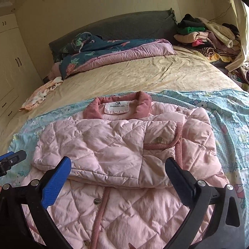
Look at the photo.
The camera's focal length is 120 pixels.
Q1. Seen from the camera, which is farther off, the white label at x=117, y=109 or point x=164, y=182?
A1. Between the white label at x=117, y=109 and point x=164, y=182, the more distant from the lens is the white label at x=117, y=109.

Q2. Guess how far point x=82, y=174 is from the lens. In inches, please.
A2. The distance from the camera to point x=82, y=174 is 8.1 inches.

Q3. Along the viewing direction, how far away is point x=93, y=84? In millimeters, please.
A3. Point x=93, y=84 sits 730 millimeters from the camera.

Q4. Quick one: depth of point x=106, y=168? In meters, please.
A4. Seen from the camera, point x=106, y=168 lies at a depth of 0.207 meters.

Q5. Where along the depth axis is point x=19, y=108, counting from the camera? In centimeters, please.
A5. In camera coordinates, point x=19, y=108 has a depth of 82.7 centimeters.

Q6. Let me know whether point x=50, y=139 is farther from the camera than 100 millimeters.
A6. yes

